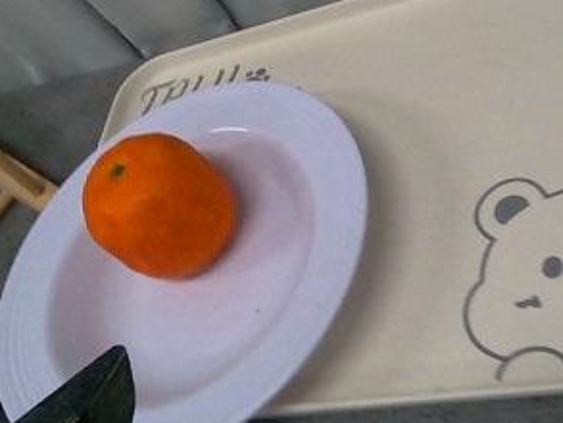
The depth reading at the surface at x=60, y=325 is 16.8in.
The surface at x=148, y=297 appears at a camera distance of 17.4in.
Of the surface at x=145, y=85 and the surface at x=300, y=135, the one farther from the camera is the surface at x=145, y=85.
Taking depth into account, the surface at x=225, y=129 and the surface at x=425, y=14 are 5.5in apart.
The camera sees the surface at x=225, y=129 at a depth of 17.5in.
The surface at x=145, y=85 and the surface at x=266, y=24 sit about 4.2in from each other.
